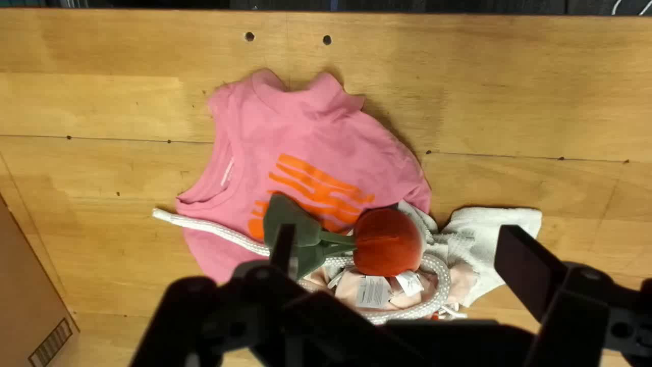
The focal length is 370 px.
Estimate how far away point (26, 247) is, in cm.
54.6
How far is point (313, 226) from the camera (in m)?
0.419
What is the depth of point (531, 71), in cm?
37.3
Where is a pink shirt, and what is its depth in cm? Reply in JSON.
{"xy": [305, 130], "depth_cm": 39.7}
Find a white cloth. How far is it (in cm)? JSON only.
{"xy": [473, 241], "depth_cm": 44.3}
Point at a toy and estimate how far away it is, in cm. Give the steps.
Position in the image: (388, 242)
Opposite edges: (387, 207), (388, 278)
Apparent size = √((388 - 387)² + (278 - 207)²) = 71 px
Physical size ≈ 7.4 cm
Depth = focal length × physical size / apparent size = 370 × 7.4 / 71 = 38.6 cm
